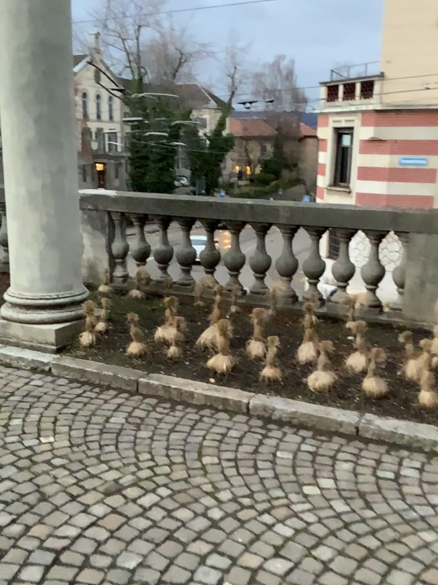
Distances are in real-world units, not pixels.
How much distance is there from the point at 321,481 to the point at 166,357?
175 cm

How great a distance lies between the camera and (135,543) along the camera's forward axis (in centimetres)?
263

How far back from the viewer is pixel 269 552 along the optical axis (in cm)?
258

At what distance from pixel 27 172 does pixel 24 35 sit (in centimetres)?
92

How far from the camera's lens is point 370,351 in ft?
14.7

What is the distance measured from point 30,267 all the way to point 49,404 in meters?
1.35

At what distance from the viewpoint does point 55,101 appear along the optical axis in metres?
4.71

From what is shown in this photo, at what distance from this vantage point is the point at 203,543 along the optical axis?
104 inches

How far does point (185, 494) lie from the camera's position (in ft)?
9.91

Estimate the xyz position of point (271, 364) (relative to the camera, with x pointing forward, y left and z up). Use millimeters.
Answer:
(4421, -360, -487)

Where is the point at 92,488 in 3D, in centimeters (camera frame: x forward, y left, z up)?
(306, 59, -92)

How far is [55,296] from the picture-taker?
5.00m

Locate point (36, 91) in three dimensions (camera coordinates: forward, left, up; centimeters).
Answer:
(468, 129, 142)

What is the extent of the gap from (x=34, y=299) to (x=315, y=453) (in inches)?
102

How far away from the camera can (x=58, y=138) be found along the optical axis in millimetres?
4781

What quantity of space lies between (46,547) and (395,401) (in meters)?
2.19

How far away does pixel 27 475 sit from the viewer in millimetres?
3155

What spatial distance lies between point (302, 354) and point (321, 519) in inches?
70.5
